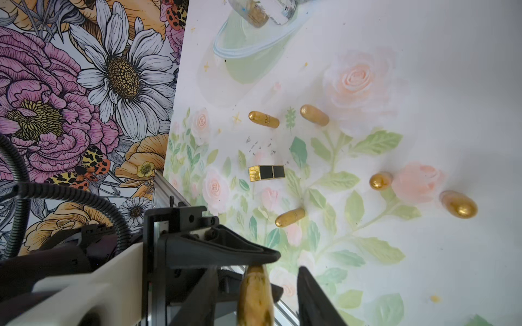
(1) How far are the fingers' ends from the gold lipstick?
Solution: 13 millimeters
